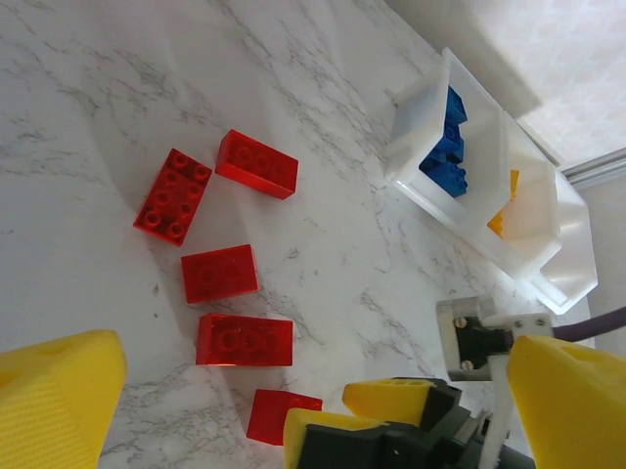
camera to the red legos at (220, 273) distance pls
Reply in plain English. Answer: 25.7cm.
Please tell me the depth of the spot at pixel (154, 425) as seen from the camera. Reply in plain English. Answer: About 22.7cm from the camera.
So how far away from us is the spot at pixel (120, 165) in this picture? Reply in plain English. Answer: About 25.8cm from the camera.
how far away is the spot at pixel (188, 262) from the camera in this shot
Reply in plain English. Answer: 25.7cm or so.
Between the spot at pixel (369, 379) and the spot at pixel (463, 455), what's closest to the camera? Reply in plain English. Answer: The spot at pixel (463, 455) is the nearer one.
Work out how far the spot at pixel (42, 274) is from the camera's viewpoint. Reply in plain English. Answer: Estimated at 21.4cm.
